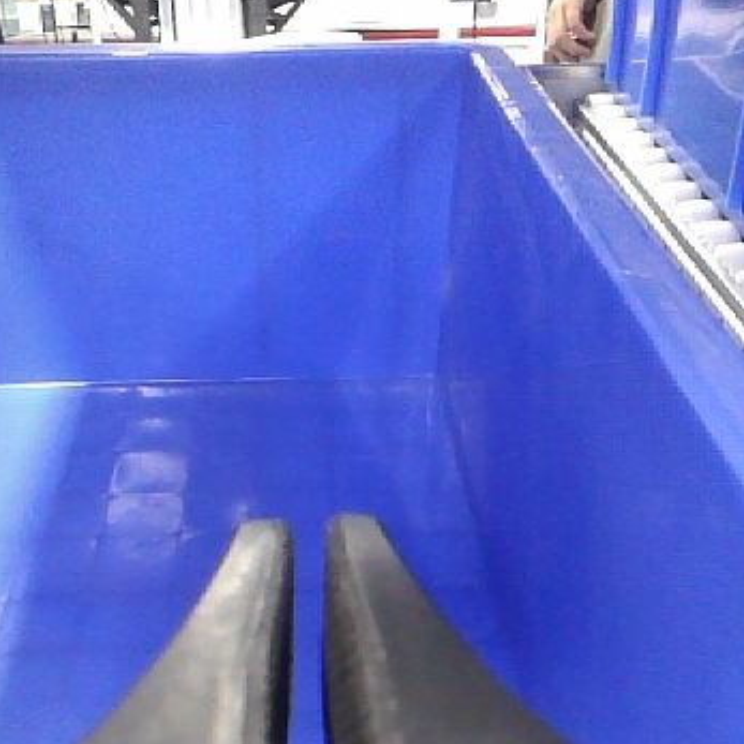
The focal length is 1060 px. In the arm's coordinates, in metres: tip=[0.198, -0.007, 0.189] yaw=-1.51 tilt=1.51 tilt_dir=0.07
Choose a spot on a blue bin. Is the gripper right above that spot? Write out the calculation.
Blue bin: pixel (515, 129)
Spot straight below the gripper: below the picture
Error right in the picture ≈ 0.077 m
Error up in the picture ≈ 0.279 m
Picture right, in the arm's axes = (cos(yaw), sin(yaw)) = (cos(-1.51), sin(-1.51)) = (0.061, -0.998)
Picture up, in the arm's axes = (-sin(yaw), cos(yaw)) = (0.998, 0.061)
Move = error right × picture right + error up × picture up = 0.077 × (0.061, -0.998) + 0.279 × (0.998, 0.061) = (0.283, -0.060) m
Target = tip + move = (0.198, -0.007) + (0.283, -0.060) = (0.481, -0.067) m
Distance to move = √(0.283² + (-0.060)²) = 0.289 m
Lined up (within 0.02 m)? 0.289 ≥ 0.02, so no
